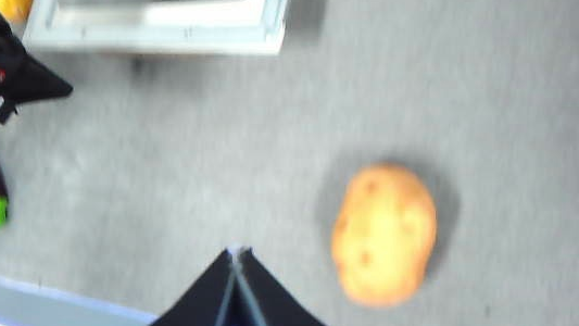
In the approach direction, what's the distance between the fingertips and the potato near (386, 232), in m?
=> 0.161
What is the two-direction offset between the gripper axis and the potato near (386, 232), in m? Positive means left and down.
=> -0.094, 0.080
